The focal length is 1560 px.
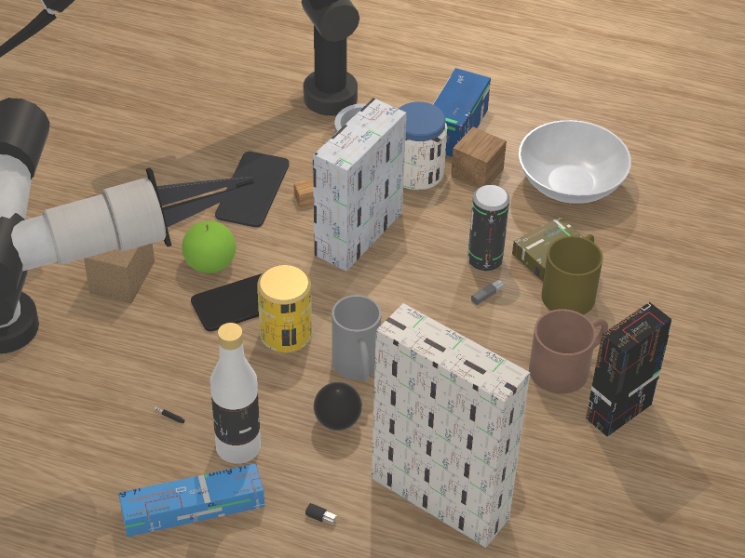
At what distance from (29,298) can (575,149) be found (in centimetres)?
88.7

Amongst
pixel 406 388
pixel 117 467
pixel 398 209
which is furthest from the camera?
pixel 398 209

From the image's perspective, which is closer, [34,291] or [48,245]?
[48,245]

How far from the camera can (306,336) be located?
86.51 inches

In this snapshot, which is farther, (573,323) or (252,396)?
(573,323)

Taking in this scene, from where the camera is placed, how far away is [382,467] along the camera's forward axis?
2.021m

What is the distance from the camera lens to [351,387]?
6.857 feet

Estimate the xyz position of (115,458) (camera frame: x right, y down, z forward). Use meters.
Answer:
(-0.341, 0.239, 2.071)

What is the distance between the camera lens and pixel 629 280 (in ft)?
7.590

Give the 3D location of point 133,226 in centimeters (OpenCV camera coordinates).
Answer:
(-29.1, -6.4, 189.7)

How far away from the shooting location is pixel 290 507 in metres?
2.023

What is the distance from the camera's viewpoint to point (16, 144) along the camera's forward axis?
190.9 centimetres

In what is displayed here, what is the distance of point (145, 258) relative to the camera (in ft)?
7.472

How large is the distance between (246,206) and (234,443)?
19.07 inches

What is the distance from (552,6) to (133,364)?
1.070 meters

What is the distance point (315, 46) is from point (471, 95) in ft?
0.861

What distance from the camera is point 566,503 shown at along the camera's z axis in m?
2.035

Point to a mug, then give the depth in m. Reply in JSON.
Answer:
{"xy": [572, 273], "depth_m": 2.199}
